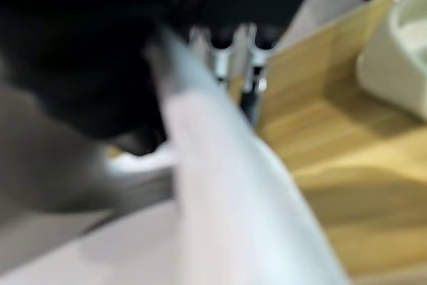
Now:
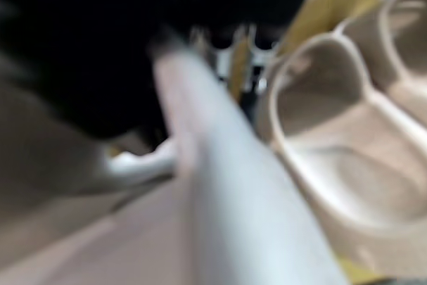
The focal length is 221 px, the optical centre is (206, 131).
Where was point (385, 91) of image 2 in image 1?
out of view
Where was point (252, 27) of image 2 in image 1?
on the gripper
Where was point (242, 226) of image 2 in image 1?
out of view
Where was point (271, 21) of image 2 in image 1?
on the gripper
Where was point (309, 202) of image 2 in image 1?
out of view
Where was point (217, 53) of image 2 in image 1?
on the gripper
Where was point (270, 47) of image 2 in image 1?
on the gripper
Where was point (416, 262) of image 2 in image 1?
out of view
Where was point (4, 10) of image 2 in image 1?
on the gripper
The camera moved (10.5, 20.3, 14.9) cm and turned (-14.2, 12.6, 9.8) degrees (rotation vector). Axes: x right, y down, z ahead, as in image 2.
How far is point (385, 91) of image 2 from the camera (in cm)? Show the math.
Match in image 1: out of view, so can't triangulate
Estimated depth ≈ 13.4 cm
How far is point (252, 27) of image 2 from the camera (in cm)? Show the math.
Match in image 1: it moves with the camera, so can't triangulate
Estimated depth ≈ 8.8 cm
